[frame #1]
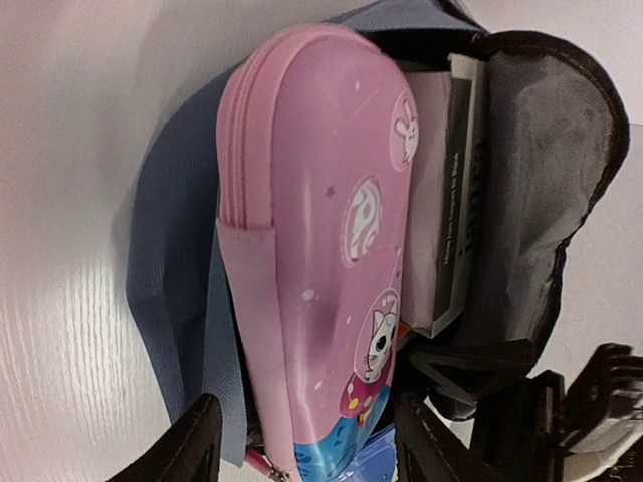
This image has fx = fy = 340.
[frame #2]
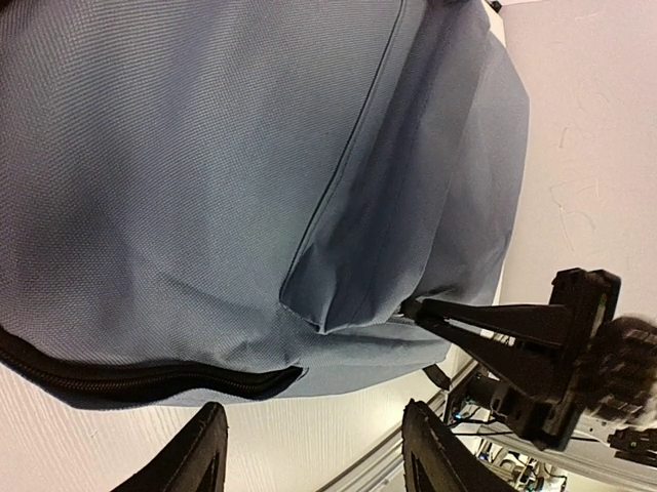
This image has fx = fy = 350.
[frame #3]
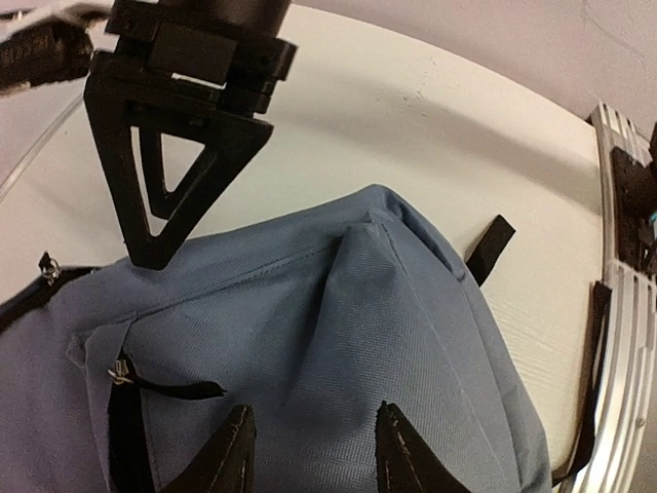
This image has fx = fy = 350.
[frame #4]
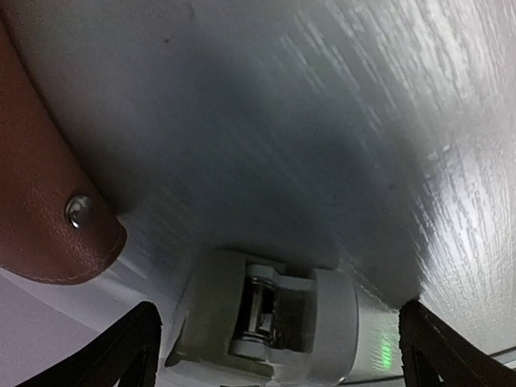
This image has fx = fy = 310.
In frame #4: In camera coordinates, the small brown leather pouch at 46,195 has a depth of five centimetres.
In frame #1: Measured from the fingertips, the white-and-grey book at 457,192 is thirteen centimetres away.
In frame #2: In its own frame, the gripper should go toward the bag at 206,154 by four centimetres left and six centimetres up.
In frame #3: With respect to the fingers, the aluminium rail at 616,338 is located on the right.
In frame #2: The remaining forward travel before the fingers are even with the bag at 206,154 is six centimetres.
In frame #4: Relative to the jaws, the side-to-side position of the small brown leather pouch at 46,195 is four centimetres left.
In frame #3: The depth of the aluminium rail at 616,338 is twenty-seven centimetres.
